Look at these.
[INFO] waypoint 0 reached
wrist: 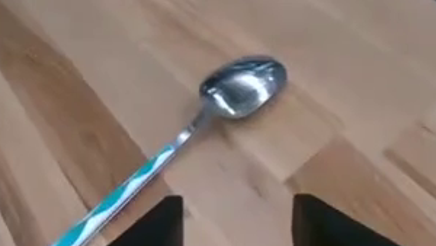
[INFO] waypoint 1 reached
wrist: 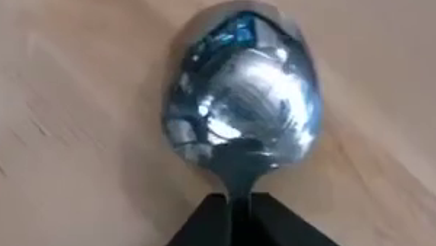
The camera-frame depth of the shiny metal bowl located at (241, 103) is 101 mm.
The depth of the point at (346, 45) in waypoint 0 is 268 mm.
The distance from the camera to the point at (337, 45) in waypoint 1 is 124 mm.
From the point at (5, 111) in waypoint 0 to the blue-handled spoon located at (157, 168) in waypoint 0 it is 133 mm.
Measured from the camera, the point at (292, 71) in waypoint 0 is 269 mm away.
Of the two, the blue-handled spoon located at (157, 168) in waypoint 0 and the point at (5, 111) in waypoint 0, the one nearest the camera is the blue-handled spoon located at (157, 168) in waypoint 0.
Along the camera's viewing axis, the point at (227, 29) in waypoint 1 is 106 mm out.
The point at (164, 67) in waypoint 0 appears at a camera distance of 296 mm.
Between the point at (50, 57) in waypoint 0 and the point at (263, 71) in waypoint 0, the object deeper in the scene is the point at (50, 57) in waypoint 0.
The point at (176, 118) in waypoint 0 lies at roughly 274 mm from the camera.
